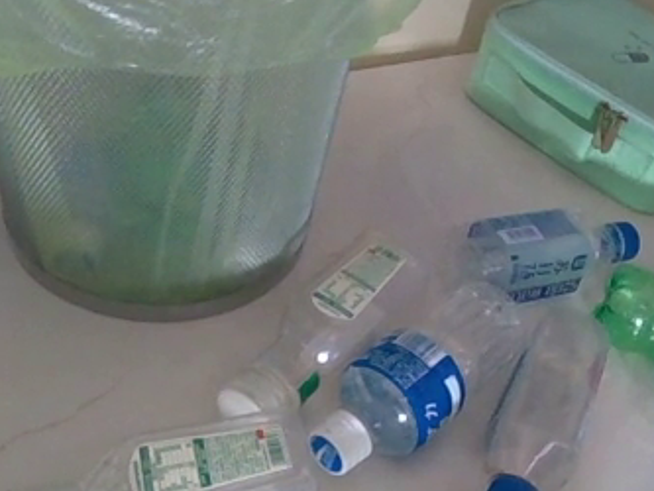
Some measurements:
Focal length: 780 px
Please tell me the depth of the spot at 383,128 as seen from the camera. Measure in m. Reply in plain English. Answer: In this image, the depth of the spot at 383,128 is roughly 0.732 m.
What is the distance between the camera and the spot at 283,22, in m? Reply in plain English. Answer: The estimated depth of the spot at 283,22 from the camera is 0.368 m.
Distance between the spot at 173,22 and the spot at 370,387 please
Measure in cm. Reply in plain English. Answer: The segment joining the spot at 173,22 and the spot at 370,387 has a length of 21.9 cm.
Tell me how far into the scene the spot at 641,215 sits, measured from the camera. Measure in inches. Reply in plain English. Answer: The depth of the spot at 641,215 is 27.3 in.
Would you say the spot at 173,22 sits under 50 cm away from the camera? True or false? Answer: true
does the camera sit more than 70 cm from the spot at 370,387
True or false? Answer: false
